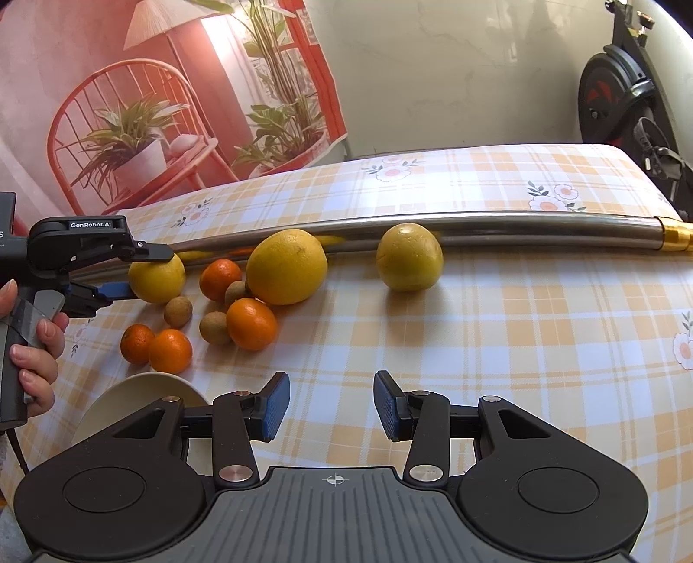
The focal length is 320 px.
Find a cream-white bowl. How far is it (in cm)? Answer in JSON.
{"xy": [135, 392], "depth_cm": 22.2}
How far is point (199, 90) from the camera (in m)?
0.668
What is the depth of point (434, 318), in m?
0.212
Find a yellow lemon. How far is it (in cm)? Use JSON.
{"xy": [155, 282], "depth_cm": 27.6}
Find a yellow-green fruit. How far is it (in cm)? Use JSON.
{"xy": [410, 255], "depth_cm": 20.1}
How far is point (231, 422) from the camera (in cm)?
7.7
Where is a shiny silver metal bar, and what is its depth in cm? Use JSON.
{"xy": [467, 227], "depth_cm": 22.3}
